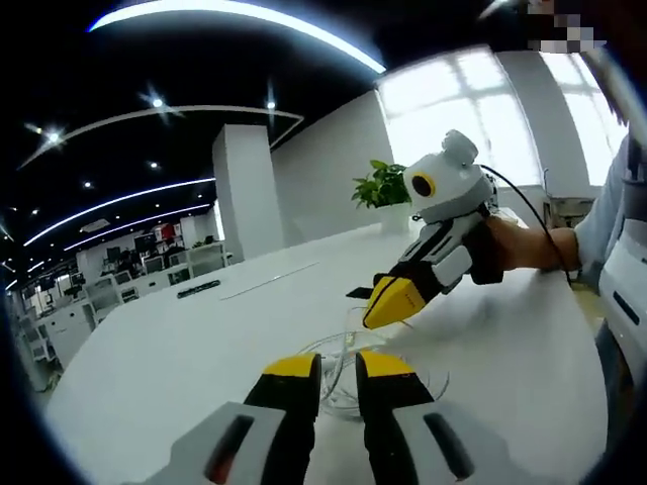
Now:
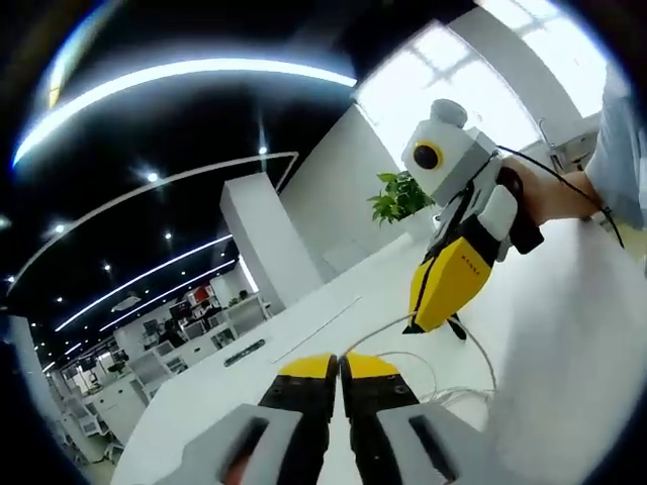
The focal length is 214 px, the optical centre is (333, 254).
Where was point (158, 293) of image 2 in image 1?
[128, 221]
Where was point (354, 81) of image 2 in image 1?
[383, 69]
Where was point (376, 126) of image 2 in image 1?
[387, 117]
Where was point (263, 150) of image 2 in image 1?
[271, 105]
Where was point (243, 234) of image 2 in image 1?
[225, 181]
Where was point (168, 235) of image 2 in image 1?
[153, 165]
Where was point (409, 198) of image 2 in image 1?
[392, 189]
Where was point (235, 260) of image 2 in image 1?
[210, 204]
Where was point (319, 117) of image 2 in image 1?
[336, 91]
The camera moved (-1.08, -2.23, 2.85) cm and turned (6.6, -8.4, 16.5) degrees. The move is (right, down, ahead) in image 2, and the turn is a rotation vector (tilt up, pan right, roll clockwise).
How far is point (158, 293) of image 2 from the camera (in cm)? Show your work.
Match in image 1: (128, 221)
Lens distortion: too large to triangulate
Estimated depth ≈ 409.2 cm
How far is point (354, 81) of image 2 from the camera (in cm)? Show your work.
Match in image 1: (383, 69)
Lens distortion: too large to triangulate
Estimated depth ≈ 177.4 cm
